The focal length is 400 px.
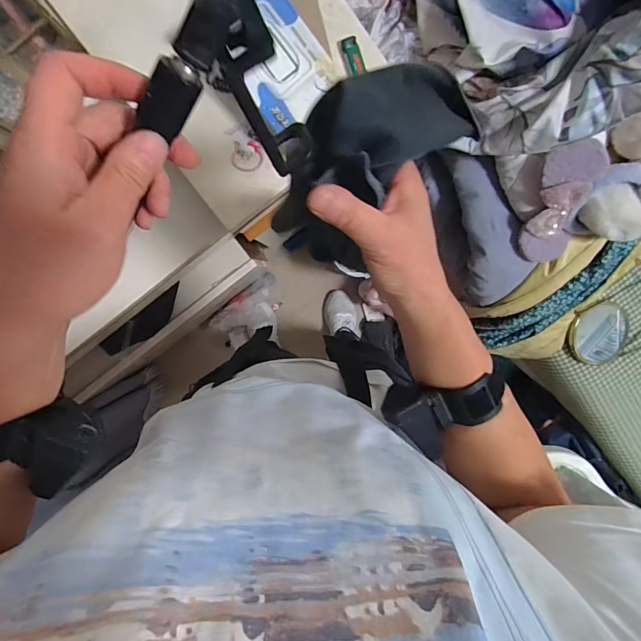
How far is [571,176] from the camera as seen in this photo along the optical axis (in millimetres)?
632

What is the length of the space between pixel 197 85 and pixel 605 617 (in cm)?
33.4

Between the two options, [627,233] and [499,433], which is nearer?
[499,433]

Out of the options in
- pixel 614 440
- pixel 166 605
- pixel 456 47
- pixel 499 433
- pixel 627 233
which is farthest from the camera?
pixel 614 440

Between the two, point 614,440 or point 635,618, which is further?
point 614,440

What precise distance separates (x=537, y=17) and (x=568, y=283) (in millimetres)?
486

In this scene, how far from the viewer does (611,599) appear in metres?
0.209

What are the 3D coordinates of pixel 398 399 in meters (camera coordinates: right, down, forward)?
(0.060, 0.062, 0.306)

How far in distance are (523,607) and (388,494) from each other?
0.078 metres

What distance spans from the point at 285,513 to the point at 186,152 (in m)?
0.209

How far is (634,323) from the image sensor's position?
3.083 ft

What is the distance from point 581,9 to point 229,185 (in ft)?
1.613

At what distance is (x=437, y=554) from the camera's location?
0.194 metres

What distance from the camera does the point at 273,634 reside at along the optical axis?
0.166 m

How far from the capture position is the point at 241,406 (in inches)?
11.83

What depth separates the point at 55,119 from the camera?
0.176 meters

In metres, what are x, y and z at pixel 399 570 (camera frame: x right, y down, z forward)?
(0.037, 0.119, 0.187)

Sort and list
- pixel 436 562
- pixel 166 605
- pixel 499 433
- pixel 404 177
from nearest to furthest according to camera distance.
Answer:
pixel 166 605 < pixel 436 562 < pixel 404 177 < pixel 499 433

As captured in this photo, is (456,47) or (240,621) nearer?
(240,621)

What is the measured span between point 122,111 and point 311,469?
0.748 ft

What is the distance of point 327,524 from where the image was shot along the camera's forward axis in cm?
20.5

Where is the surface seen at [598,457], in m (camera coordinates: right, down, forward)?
(0.722, 0.356, 1.028)

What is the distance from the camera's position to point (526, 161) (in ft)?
2.148
